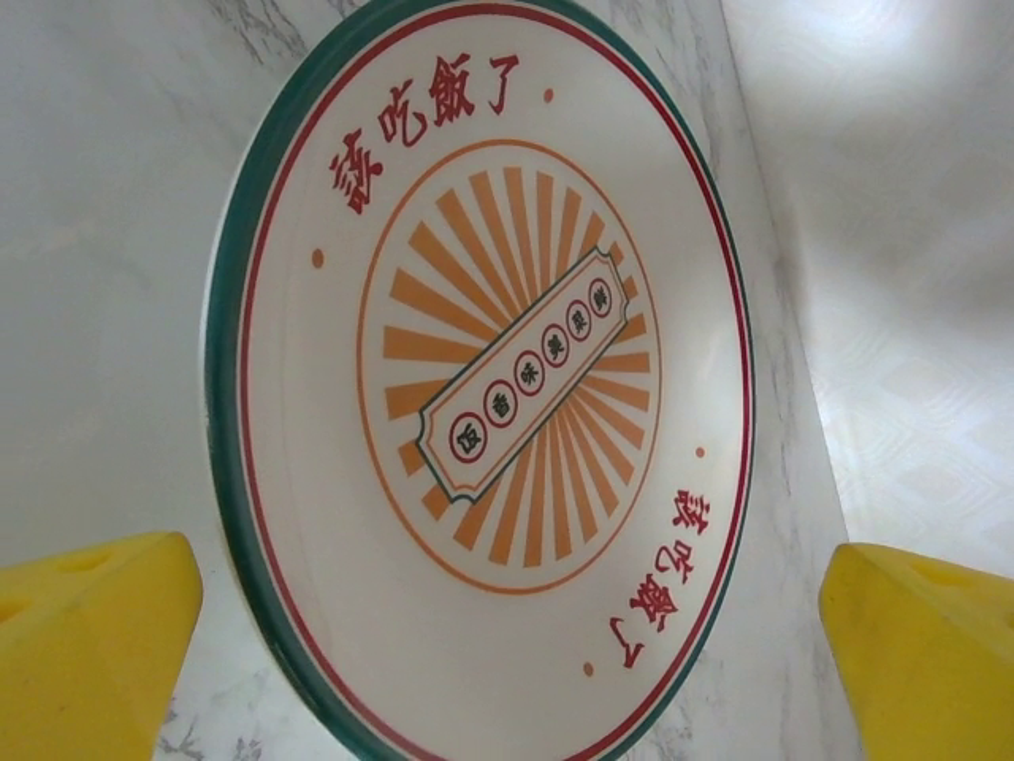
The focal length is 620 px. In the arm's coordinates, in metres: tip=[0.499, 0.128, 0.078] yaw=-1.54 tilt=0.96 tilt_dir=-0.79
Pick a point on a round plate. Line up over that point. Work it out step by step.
Round plate: pixel (480, 376)
Where the gripper would land: (357, 535)
Offset right in the picture: about 0.039 m
Offset up in the picture: about 0.035 m
Picture right, in the arm's axes = (cos(yaw), sin(yaw)) = (cos(-1.54), sin(-1.54)) = (0.031, -1.000)
Picture up, in the arm's axes = (-sin(yaw), cos(yaw)) = (1.000, 0.031)
Move = offset right * picture right + offset up * picture up = 0.039 * (0.031, -1.000) + 0.035 * (1.000, 0.031) = (0.036, -0.038) m
Goal = tip + move = (0.499, 0.128) + (0.036, -0.038) = (0.535, 0.090) m
Length of the move = sqrt(0.036^2 + (-0.038)^2) = 0.052 m
Lined up before the move (within 0.02 m)? 0.052 >= 0.02, so no
